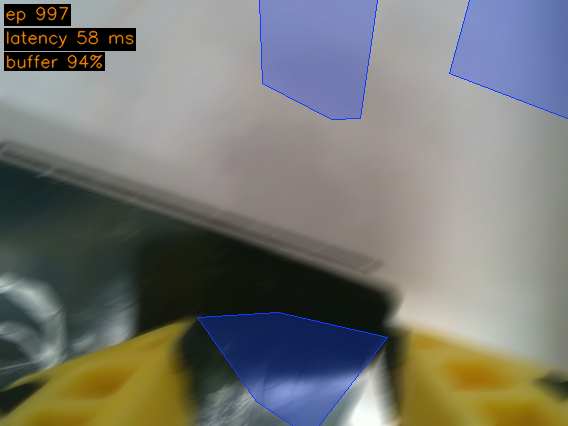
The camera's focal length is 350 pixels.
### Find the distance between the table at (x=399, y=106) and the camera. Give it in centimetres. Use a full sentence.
Judging by eye, the table at (x=399, y=106) is 9.7 centimetres from the camera.

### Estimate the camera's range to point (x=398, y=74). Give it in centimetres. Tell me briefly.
The depth of point (x=398, y=74) is 9.6 centimetres.

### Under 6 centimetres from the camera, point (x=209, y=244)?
No

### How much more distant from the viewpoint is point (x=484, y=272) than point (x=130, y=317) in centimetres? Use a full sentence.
With point (x=130, y=317) set to zero depth, point (x=484, y=272) sits at 2.0 centimetres.

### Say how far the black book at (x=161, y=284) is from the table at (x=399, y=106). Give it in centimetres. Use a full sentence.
Measured in 3D, the distance from the black book at (x=161, y=284) to the table at (x=399, y=106) is 7.9 centimetres.

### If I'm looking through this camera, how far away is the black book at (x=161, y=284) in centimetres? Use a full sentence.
Relative to the camera, the black book at (x=161, y=284) sits at a depth of 8.5 centimetres.

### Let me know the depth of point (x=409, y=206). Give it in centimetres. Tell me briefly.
The z-distance from the camera to point (x=409, y=206) is 10.2 centimetres.

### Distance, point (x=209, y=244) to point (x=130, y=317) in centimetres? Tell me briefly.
distance from point (x=209, y=244) to point (x=130, y=317) is roughly 2.7 centimetres

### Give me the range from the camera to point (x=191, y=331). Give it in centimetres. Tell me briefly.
Measured from the camera, point (x=191, y=331) is 8.5 centimetres away.

